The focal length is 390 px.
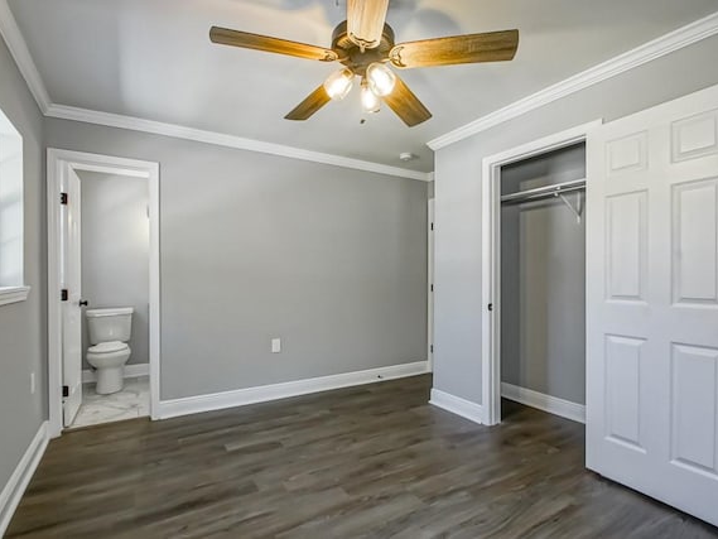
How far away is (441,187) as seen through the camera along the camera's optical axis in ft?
11.6

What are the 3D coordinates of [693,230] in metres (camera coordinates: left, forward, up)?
(-1.60, 1.87, 0.19)

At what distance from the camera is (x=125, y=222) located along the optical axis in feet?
14.5

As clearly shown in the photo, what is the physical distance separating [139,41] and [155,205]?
1.43m

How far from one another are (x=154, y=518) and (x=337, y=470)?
0.98 meters

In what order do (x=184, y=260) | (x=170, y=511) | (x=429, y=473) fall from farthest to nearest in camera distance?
(x=184, y=260)
(x=429, y=473)
(x=170, y=511)

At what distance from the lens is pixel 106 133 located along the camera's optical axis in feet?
9.90

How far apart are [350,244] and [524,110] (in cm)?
205

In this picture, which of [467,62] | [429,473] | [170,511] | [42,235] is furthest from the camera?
[42,235]

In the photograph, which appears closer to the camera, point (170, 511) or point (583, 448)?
point (170, 511)

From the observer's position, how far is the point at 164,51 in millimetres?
2123

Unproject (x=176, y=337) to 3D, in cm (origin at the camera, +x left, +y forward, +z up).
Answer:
(153, 326, -57)

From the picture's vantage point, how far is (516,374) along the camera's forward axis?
3659 millimetres

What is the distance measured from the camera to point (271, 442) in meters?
2.75

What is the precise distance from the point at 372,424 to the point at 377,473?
29.5 inches

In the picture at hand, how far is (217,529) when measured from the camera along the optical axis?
1811 millimetres

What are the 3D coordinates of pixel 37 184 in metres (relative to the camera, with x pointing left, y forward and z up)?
(2.18, 2.65, 0.57)

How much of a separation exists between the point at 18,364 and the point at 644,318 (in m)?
3.42

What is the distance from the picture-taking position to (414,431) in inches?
116

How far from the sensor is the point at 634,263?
2.10 meters

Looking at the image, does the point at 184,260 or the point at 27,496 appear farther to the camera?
the point at 184,260

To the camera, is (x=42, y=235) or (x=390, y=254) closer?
(x=42, y=235)

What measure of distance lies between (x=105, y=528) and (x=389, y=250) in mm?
3308
